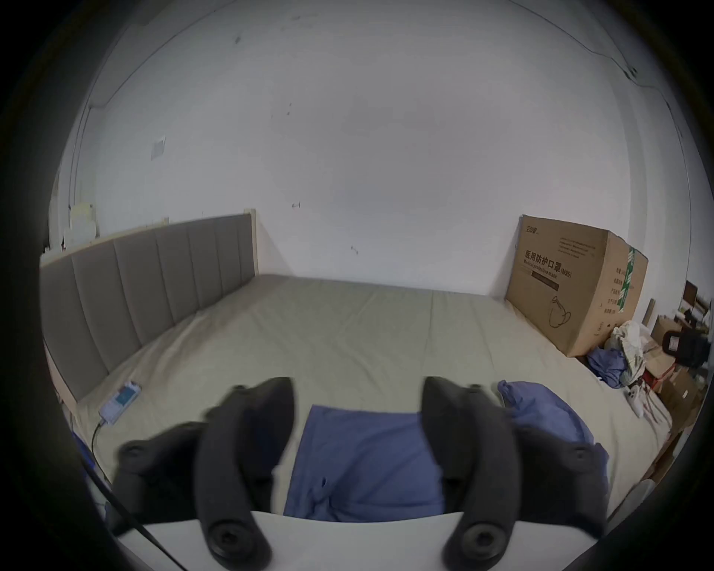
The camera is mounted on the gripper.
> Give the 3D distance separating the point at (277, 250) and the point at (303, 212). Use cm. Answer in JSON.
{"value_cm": 27.0}
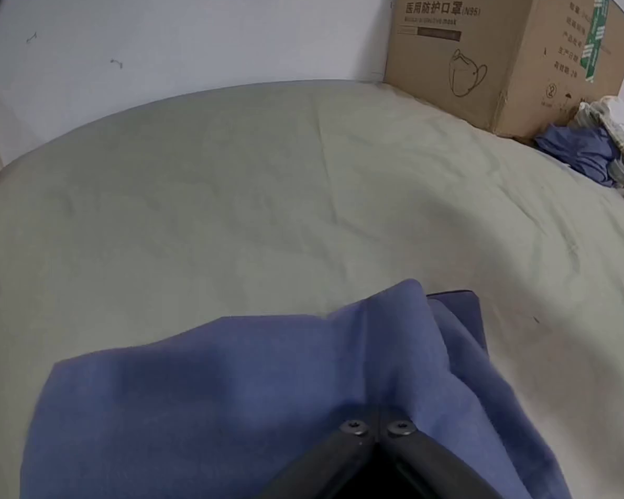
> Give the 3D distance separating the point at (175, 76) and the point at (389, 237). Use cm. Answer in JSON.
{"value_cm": 95.9}
